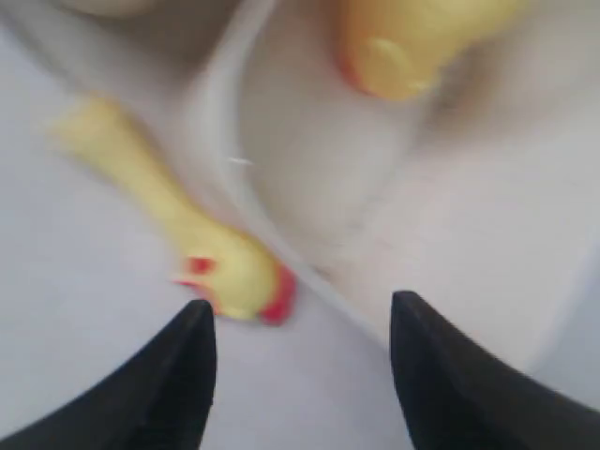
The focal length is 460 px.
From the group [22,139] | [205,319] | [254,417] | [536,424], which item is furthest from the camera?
[254,417]

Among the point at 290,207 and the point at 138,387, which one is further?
the point at 290,207

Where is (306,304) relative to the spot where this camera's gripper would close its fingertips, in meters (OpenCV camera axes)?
(0.004, 0.038, 0.213)

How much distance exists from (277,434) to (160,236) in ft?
0.562

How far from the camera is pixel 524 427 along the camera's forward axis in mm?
61

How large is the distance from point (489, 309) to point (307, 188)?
0.414 ft

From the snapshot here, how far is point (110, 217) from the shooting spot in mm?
263

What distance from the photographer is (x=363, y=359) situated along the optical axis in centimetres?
36.1

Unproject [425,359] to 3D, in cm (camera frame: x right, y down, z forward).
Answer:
(2.5, 3.1, 9.3)

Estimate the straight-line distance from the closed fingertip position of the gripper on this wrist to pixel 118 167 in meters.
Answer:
0.169

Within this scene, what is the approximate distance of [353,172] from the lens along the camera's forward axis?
1.013 feet

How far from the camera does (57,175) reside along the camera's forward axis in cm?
24.7

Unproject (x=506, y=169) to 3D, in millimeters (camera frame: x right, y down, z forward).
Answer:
(129, -22, 288)

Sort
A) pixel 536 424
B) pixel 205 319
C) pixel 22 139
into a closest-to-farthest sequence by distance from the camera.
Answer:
pixel 536 424 < pixel 205 319 < pixel 22 139

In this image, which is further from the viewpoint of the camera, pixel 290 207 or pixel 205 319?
pixel 290 207

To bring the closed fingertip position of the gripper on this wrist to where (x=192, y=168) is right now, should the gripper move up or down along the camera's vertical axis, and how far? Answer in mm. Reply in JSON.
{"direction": "up", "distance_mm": 55}

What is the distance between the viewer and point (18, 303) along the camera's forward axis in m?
0.250

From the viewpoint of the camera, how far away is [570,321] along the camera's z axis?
45.9 centimetres

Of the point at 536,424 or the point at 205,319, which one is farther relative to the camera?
the point at 205,319

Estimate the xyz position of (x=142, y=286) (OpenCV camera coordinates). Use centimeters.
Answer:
(-9.4, 4.9, 27.9)

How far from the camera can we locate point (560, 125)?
0.921 feet

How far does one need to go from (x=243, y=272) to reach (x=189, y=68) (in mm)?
120

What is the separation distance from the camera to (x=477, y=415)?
0.067 m

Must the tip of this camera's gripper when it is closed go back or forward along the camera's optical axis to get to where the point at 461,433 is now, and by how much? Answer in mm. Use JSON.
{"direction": "back", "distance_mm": 46}

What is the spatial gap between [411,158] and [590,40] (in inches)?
4.86

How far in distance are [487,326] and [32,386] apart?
9.88 inches

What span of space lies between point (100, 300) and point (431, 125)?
0.243 metres
